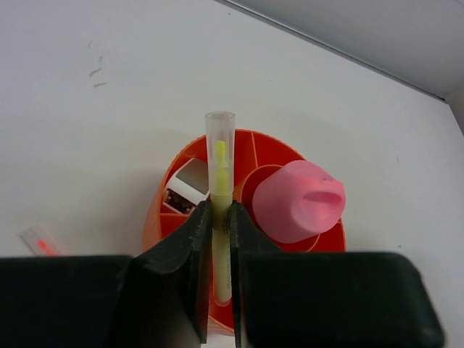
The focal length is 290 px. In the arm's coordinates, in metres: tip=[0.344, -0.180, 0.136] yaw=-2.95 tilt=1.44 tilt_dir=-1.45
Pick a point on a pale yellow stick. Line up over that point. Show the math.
Pale yellow stick: at (220, 155)
Spot straight below the gripper: (221, 209)
Offset right in the image: about -0.011 m
Offset up in the image: about 0.017 m
Image right, in the arm's axes = (cos(yaw), sin(yaw)) = (cos(-2.95), sin(-2.95)) = (-0.982, -0.190)
Image up, in the arm's axes = (-sin(yaw), cos(yaw)) = (0.190, -0.982)
Move = offset right * image right + offset up * image up = -0.011 * (-0.982, -0.190) + 0.017 * (0.190, -0.982) = (0.014, -0.015) m
New position = tip + move = (0.344, -0.180) + (0.014, -0.015) = (0.358, -0.195) m
Distance to move = sqrt(0.014^2 + (-0.015)^2) = 0.021 m
Already lined up (within 0.02 m)? 0.021 >= 0.02, so no
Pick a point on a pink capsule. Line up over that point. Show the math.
Pink capsule: at (297, 201)
Spot straight below the gripper: (221, 209)
Offset right in the image: about 0.034 m
Offset up in the image: about 0.004 m
Image right, in the arm's axes = (cos(yaw), sin(yaw)) = (cos(-2.95), sin(-2.95)) = (-0.982, -0.190)
Image up, in the arm's axes = (-sin(yaw), cos(yaw)) = (0.190, -0.982)
Move = offset right * image right + offset up * image up = 0.034 * (-0.982, -0.190) + 0.004 * (0.190, -0.982) = (-0.033, -0.010) m
New position = tip + move = (0.344, -0.180) + (-0.033, -0.010) = (0.311, -0.190) m
Distance to move = sqrt((-0.033)^2 + (-0.010)^2) = 0.034 m
Already lined up (within 0.02 m)? 0.034 >= 0.02, so no
